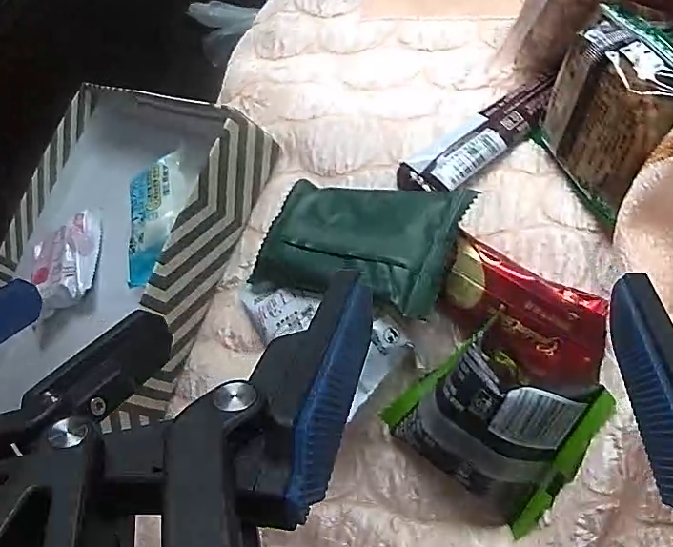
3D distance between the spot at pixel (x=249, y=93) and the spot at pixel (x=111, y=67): 262 mm.
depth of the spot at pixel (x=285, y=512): 78 mm.
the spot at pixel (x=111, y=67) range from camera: 493 mm.
